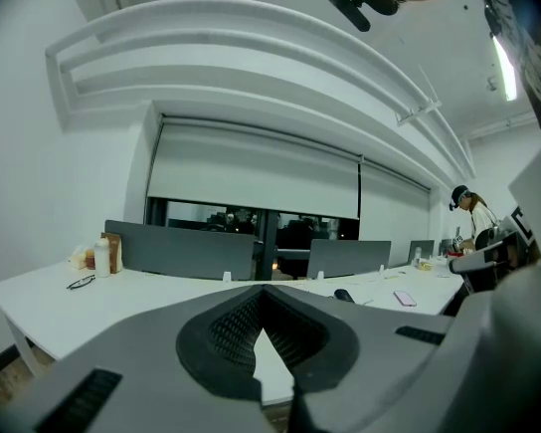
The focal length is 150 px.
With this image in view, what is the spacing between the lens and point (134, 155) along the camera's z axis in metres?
0.635

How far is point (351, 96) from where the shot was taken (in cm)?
91.0

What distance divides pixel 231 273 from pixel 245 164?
71.4 cm

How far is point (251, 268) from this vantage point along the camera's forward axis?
739 mm

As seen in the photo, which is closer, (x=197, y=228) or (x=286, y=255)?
(x=197, y=228)

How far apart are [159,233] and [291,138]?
1069 mm

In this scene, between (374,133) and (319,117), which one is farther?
(374,133)

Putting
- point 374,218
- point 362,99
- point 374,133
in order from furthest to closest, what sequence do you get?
point 374,218, point 374,133, point 362,99

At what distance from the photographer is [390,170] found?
1.391 m

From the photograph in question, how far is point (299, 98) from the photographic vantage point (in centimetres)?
89.2

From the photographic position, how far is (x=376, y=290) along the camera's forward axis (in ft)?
2.289

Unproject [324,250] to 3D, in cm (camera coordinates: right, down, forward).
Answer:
(31.9, 19.9, 85.3)

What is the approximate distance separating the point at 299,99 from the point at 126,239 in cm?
137.1

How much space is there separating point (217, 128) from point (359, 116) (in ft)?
3.654

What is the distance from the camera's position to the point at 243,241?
2.361 ft

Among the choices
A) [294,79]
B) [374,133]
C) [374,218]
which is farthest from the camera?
[374,218]

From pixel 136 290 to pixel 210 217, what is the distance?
704 millimetres

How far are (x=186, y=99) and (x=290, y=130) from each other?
75.3cm

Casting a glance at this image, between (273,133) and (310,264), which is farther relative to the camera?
(273,133)

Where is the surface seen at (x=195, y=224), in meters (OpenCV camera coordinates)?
(-0.561, 0.062, 1.046)

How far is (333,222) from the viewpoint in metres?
1.287

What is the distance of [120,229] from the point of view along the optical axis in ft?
1.784

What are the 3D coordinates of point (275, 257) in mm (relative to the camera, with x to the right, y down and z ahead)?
(43, 315, 1138)
